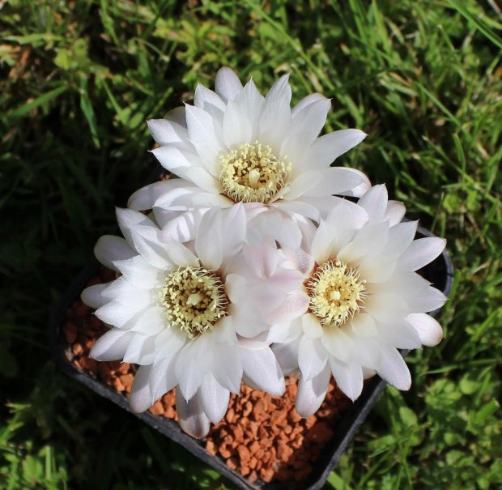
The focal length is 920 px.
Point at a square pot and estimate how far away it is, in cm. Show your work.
Location: (195, 445)
Endpoints: (56, 360), (373, 399)
Size in the image = √((373 − 56)² + (399 − 360)²) = 319 px
Real size ≈ 7.3 cm
Depth = focal length × real size / size in the image = 920 × 7.3 / 319 = 21.1 cm
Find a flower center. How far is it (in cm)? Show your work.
Location: (253, 173)
Endpoints: (219, 175), (290, 172)
Size in the image = √((290 − 219)² + (175 − 172)²) = 71 px
Real size ≈ 1.4 cm
Depth = focal length × real size / size in the image = 920 × 1.4 / 71 = 18.1 cm
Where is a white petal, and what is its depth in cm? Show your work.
Location: (336, 181)
Endpoints: (304, 193), (363, 174)
Size in the image = √((363 − 304)² + (193 − 174)²) = 62 px
Real size ≈ 1.2 cm
Depth = focal length × real size / size in the image = 920 × 1.2 / 62 = 17.8 cm
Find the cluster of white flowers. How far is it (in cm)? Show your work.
Location: (260, 262)
Endpoints: (117, 210), (441, 330)
Size in the image = √((441 − 117)² + (330 − 210)²) = 346 px
Real size ≈ 6.6 cm
Depth = focal length × real size / size in the image = 920 × 6.6 / 346 = 17.5 cm
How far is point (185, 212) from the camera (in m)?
0.175
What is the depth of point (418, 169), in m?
0.254
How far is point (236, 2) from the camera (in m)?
0.256
